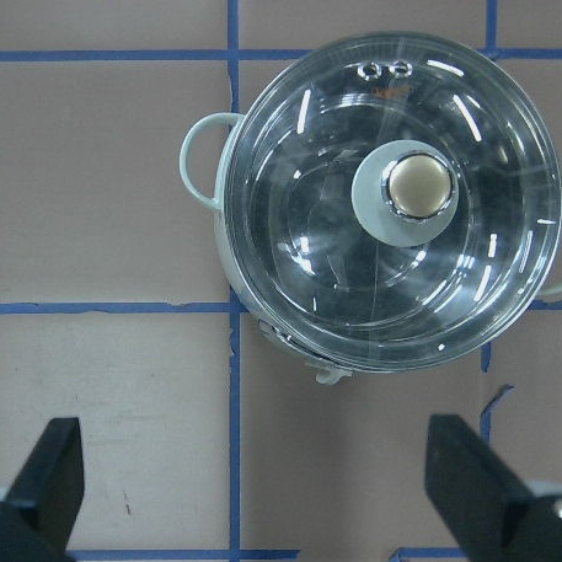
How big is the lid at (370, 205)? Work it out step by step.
Real size ~ 23.6 cm
Edge pixels: (229, 236), (558, 166)
Apparent size = sqrt((558 - 229)**2 + (236 - 166)**2) = 336 px
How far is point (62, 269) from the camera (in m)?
0.540
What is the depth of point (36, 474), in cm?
11.5
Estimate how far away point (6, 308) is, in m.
0.541
